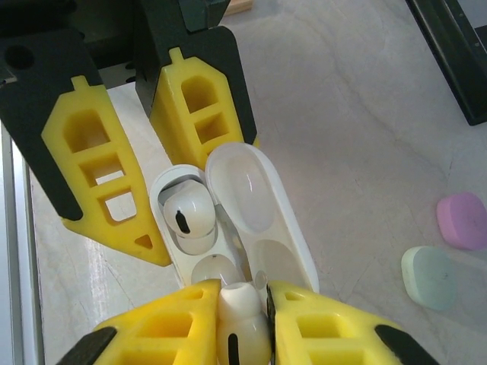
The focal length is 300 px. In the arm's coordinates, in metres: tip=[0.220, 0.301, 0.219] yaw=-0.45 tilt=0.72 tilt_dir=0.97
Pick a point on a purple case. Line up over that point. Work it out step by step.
Purple case: at (462, 220)
Spot straight below the gripper: (244, 296)
Gap right in the image ≈ 0.243 m
Gap up in the image ≈ 0.045 m
Image right, in the arm's axes = (cos(yaw), sin(yaw)) = (cos(-0.45), sin(-0.45)) = (0.900, -0.435)
Image up, in the arm's axes = (-sin(yaw), cos(yaw)) = (0.435, 0.900)
Move = gap right * image right + gap up * image up = 0.243 * (0.900, -0.435) + 0.045 * (0.435, 0.900) = (0.238, -0.065) m
Target = tip + move = (0.220, 0.301) + (0.238, -0.065) = (0.458, 0.236) m
Length of the move = sqrt(0.238^2 + (-0.065)^2) = 0.247 m
Lined up already (within 0.02 m)? 0.247 >= 0.02, so no
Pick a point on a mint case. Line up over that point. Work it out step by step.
Mint case: at (430, 277)
Spot straight below the gripper: (244, 296)
Gap right in the image ≈ 0.200 m
Gap up in the image ≈ -0.009 m (measured in the arm's xy plane; from this camera angle, the point appears above the landing spot)
Image right, in the arm's axes = (cos(yaw), sin(yaw)) = (cos(-0.45), sin(-0.45)) = (0.900, -0.435)
Image up, in the arm's axes = (-sin(yaw), cos(yaw)) = (0.435, 0.900)
Move = gap right * image right + gap up * image up = 0.200 * (0.900, -0.435) + (-0.009) * (0.435, 0.900) = (0.176, -0.095) m
Target = tip + move = (0.220, 0.301) + (0.176, -0.095) = (0.396, 0.206) m
Length of the move = sqrt(0.176^2 + (-0.095)^2) = 0.200 m
Lined up already (within 0.02 m)? 0.200 >= 0.02, so no
